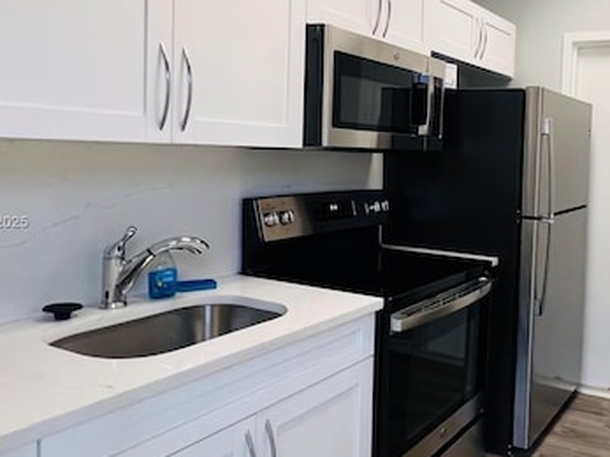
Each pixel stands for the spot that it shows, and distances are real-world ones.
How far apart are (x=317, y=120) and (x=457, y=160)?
1.04 meters

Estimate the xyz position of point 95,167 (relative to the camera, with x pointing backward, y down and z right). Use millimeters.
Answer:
(-1931, -164, -560)

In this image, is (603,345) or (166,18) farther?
(603,345)

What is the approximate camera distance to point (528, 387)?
9.66ft

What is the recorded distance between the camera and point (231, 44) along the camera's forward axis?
1859mm

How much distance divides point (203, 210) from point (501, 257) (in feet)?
4.42

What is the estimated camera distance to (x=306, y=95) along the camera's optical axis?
2.17m

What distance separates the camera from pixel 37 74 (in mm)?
1420

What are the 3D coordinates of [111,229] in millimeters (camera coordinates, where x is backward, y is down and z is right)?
(-1987, 2, -533)

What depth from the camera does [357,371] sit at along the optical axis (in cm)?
202

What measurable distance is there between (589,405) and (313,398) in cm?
242

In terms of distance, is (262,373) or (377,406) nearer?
(262,373)

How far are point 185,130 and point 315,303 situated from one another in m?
0.61

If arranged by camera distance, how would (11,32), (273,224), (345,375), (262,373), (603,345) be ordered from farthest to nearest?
(603,345), (273,224), (345,375), (262,373), (11,32)

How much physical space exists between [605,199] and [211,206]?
2.42m

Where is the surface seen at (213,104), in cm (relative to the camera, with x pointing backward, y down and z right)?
(-183, -32, -23)

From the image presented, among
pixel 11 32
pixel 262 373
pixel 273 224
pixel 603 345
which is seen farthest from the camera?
pixel 603 345

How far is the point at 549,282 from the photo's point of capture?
3.04 meters

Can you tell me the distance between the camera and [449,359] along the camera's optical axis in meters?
2.54

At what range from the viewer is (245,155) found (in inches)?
95.8

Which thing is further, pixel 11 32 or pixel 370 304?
pixel 370 304

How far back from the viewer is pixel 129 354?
1.89 metres

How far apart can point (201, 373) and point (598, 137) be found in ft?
9.95
